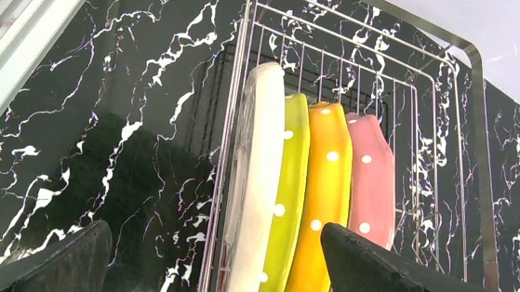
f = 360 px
The dish rack at (335,57) and the lime-green plate at (295,151) differ in distance from the gripper's fingertips, and the farther object is the dish rack.
The move from the orange plate at (330,150) to the lime-green plate at (295,151) in camera left/right, up/down and forward/back is 1.0 in left, 0.1 in down and 0.4 in back.
